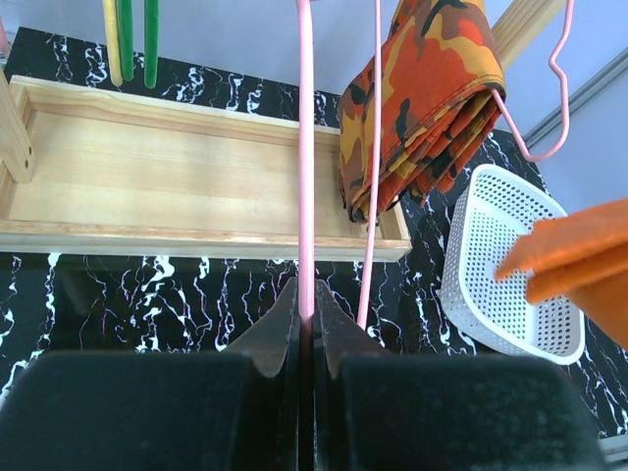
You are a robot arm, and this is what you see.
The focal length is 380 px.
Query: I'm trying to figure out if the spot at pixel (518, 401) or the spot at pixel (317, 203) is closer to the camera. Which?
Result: the spot at pixel (518, 401)
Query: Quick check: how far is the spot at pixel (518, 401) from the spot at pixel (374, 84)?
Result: 51.2 cm
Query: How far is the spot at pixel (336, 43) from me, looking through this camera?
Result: 70.4 cm
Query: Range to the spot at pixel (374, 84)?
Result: 49.3 cm
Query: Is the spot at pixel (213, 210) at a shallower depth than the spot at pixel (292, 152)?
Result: yes
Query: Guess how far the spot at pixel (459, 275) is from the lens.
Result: 56.9 cm
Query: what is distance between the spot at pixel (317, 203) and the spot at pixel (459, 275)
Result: 25.1 cm
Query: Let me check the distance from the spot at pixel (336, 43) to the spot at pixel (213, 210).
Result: 39.7 cm
